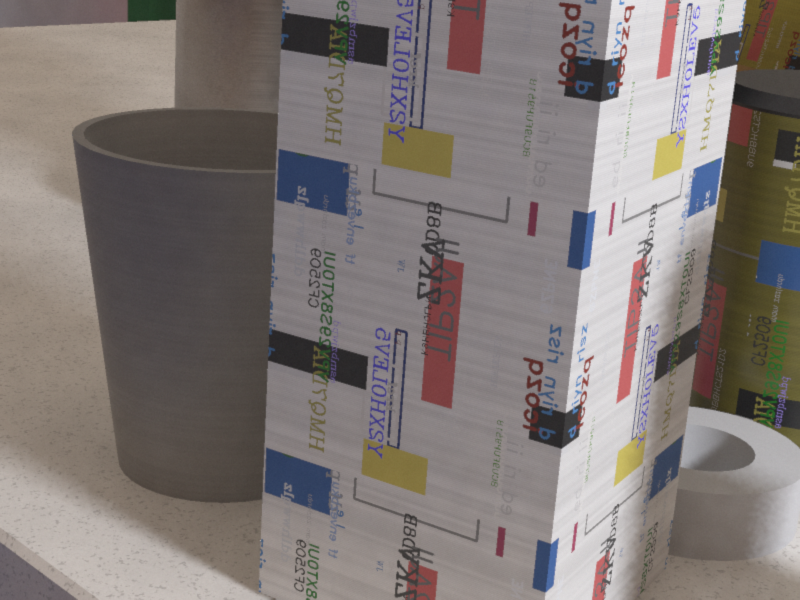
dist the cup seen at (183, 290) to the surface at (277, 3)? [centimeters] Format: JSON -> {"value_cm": 27.8}
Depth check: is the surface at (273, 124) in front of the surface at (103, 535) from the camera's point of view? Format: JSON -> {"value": false}
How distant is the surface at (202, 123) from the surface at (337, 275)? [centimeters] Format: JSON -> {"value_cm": 12.8}
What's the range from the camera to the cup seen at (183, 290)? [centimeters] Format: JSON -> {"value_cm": 35.2}
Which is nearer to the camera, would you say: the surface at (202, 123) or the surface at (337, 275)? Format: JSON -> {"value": "surface at (337, 275)"}
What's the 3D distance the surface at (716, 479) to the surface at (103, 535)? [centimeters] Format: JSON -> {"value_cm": 15.8}
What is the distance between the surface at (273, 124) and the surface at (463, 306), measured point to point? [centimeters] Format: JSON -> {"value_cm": 14.7}
